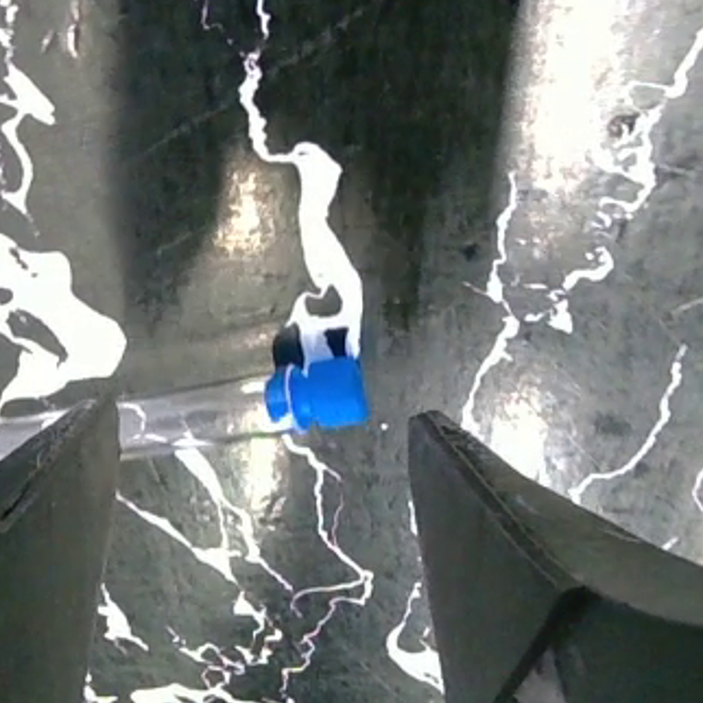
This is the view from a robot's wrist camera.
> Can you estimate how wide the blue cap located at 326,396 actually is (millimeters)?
11 millimeters
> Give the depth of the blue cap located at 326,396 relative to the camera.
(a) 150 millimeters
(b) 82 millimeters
a
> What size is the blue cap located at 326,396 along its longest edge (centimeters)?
1.8 centimeters
